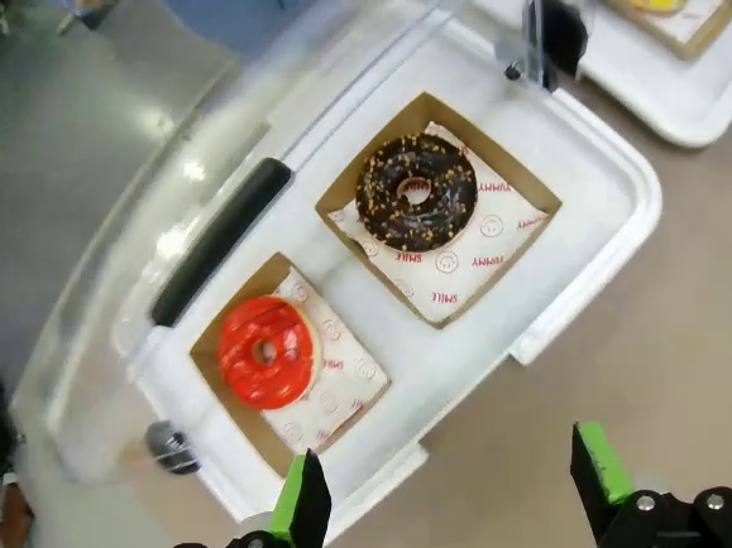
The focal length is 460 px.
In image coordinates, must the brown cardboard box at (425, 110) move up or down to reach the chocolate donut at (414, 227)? down
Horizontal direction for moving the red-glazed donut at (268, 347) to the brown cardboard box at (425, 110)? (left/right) right
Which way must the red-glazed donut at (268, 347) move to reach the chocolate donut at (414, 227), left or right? right
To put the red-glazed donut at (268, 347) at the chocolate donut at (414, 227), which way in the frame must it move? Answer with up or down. up
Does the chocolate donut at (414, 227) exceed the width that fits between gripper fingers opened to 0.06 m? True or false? true
